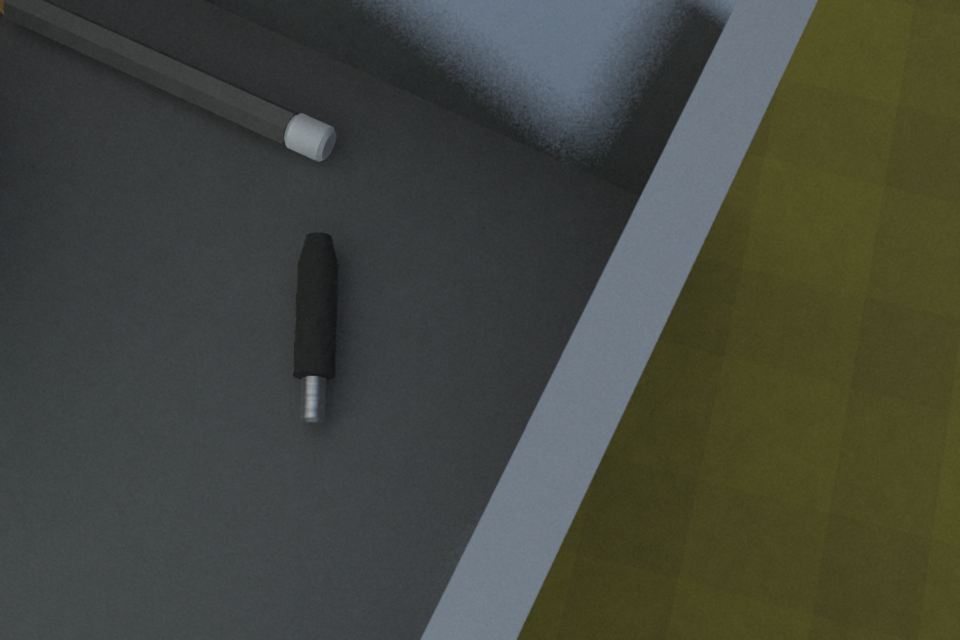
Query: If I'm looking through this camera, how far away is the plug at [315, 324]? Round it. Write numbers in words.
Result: ten inches
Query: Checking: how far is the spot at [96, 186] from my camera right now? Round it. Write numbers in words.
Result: eleven inches
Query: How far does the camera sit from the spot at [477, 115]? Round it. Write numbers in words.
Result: eleven inches
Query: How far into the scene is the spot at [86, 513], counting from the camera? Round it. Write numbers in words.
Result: ten inches
